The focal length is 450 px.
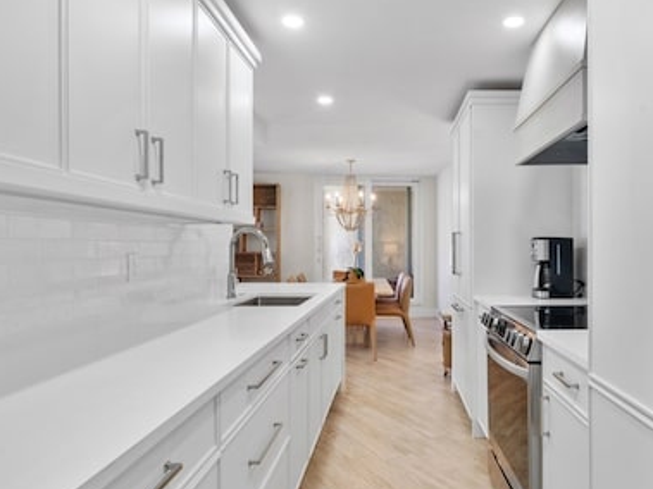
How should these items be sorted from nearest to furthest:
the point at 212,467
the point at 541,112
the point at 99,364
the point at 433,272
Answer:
the point at 212,467 < the point at 99,364 < the point at 541,112 < the point at 433,272

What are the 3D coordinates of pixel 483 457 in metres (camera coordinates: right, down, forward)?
(0.94, 1.27, 2.53)

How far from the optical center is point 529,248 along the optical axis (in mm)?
2907

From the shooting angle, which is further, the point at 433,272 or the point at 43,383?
the point at 433,272

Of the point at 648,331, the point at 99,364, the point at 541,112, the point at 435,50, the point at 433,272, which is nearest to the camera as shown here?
the point at 648,331

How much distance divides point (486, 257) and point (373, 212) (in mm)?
5326

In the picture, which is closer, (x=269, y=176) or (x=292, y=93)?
(x=292, y=93)

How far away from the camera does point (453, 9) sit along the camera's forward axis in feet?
7.35

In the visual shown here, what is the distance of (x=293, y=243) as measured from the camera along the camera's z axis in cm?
830

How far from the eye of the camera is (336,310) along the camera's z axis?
3578 millimetres

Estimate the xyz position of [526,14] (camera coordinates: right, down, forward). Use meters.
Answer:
(1.06, -1.21, 2.21)

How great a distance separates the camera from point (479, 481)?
2.27 meters

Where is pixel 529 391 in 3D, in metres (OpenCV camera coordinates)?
(0.81, 0.58, 1.65)

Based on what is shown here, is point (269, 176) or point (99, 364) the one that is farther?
point (269, 176)

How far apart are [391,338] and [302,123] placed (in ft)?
10.3

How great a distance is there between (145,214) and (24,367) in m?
0.68

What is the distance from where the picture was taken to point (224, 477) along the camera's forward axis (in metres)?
1.23

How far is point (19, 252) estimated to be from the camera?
1279 millimetres

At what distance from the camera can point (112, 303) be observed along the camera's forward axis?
1.63m

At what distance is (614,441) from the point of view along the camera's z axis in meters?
1.05

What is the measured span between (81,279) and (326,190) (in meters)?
6.87

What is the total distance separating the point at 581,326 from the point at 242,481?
1.40 meters

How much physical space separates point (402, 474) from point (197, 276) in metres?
1.51
